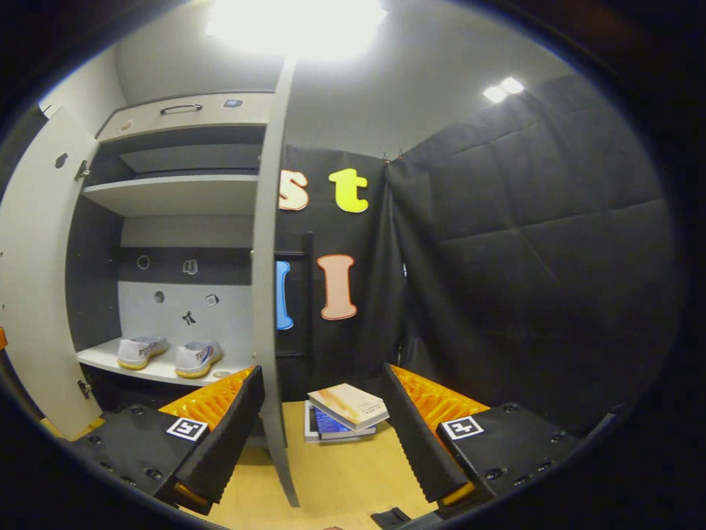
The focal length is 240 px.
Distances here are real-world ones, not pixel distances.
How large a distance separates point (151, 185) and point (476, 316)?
0.954m

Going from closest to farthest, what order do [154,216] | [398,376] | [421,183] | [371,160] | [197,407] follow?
[197,407] < [398,376] < [154,216] < [421,183] < [371,160]

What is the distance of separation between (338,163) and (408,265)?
66.9cm

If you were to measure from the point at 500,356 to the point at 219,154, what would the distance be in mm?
1019

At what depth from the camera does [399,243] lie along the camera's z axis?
109.7 centimetres

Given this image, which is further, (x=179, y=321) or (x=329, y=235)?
(x=329, y=235)

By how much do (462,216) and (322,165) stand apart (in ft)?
2.377

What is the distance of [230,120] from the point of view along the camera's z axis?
0.369 meters

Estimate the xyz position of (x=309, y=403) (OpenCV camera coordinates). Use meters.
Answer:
(-0.148, 0.595, 0.733)

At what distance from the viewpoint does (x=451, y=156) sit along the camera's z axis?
2.545 feet

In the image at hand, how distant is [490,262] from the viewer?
2.043 feet

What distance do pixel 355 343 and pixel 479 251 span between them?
683 millimetres

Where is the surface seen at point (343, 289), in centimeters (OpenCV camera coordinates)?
(-4.2, 12.2, 102.2)

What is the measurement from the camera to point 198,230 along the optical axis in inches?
21.96

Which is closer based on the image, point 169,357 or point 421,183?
point 169,357

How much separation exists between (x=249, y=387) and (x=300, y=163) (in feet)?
3.736

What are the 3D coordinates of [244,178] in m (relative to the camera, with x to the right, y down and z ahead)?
(-0.204, -0.193, 0.391)

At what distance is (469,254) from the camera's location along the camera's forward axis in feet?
2.302

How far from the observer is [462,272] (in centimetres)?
72.3

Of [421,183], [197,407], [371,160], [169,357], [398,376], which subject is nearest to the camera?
[197,407]

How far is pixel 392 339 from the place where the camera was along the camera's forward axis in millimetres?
1028

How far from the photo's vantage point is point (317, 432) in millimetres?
541

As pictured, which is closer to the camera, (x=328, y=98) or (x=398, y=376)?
(x=398, y=376)
